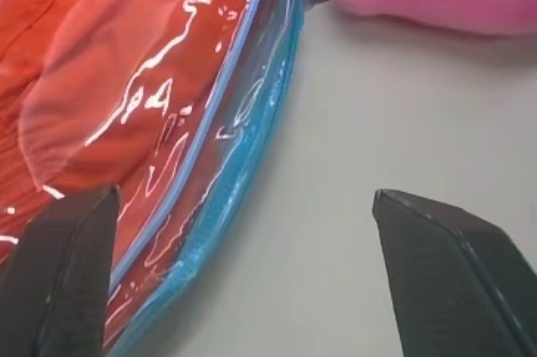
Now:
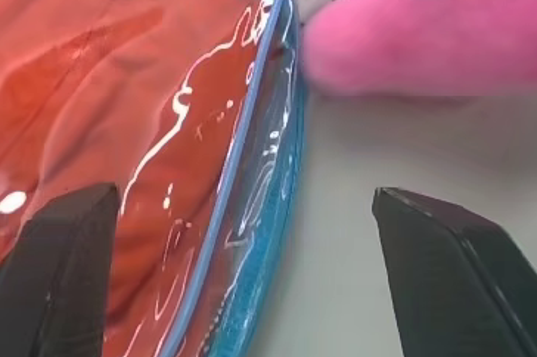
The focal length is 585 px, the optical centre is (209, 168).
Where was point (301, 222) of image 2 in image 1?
[285, 130]
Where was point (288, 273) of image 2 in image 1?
[267, 174]
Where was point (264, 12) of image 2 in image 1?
out of view
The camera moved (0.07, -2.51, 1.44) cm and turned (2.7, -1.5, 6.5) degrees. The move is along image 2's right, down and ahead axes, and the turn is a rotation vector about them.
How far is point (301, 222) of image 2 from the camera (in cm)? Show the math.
Same point in image 1: (285, 130)
Lens distortion: small
Without the rotation = (285, 130) rotated by (-2.7, 1.5, -6.5) degrees = (297, 148)
Disparity in y = 148 - 222 = -74 px
Pixels from centre = 148 - 168 = -20 px
Depth = (focal length · move down - pixels from centre · move ahead) / disparity = (585 · (-2.51) - (-20) · 1.44) / (-74) = (-1468.35 - (-28.8)) / (-74) = -1439.55 / (-74) = 19.5 cm
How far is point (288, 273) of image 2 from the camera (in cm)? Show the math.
Same point in image 1: (267, 174)
Lens distortion: small
Without the rotation = (267, 174) rotated by (-2.7, 1.5, -6.5) degrees = (284, 194)
Disparity in y = 194 - 273 = -79 px
Pixels from centre = 194 - 168 = 26 px
Depth = (focal length · move down - pixels from centre · move ahead) / disparity = (585 · (-2.51) - 26 · 1.44) / (-79) = (-1468.35 - 37.44) / (-79) = -1505.79 / (-79) = 19.1 cm
